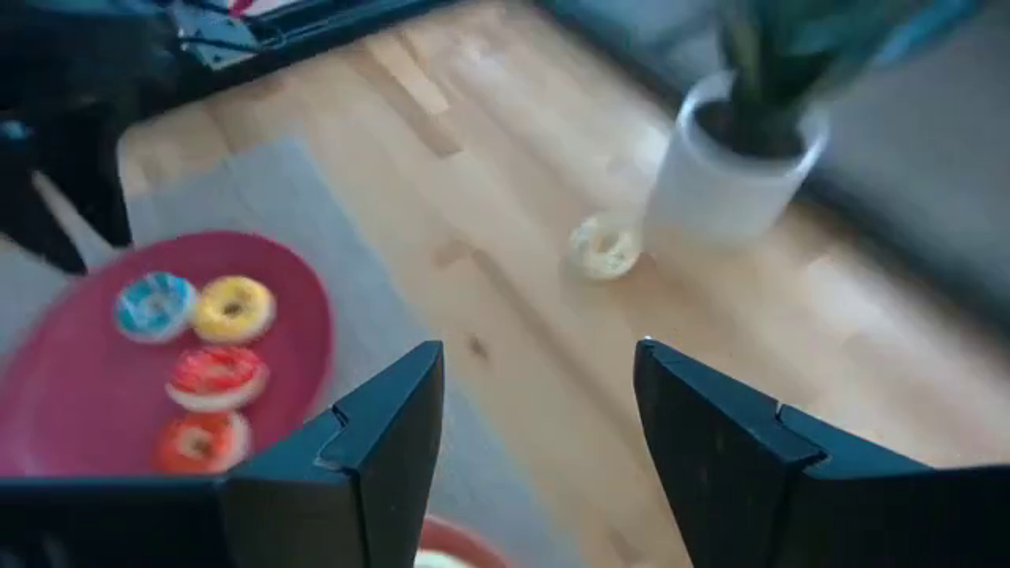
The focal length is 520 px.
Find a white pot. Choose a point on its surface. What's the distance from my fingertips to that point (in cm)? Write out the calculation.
Where the fingertips would meet: at (553, 372), depth ≈ 10.9 cm
White pot: at (723, 191), depth ≈ 33.7 cm
Forward = object depth − fingertip depth = 33.7 − 10.9 = 22.8 cm
Right of the fingertips ≈ 13.4 cm
Down from the fingertips ≈ -7.9 cm
Distance = √(forward² + right² + down²) = √(22.8² + 13.4² + (-7.9)²) = 27.6 cm
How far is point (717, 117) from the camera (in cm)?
35.2
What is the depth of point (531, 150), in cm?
44.1
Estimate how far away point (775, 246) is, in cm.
38.6
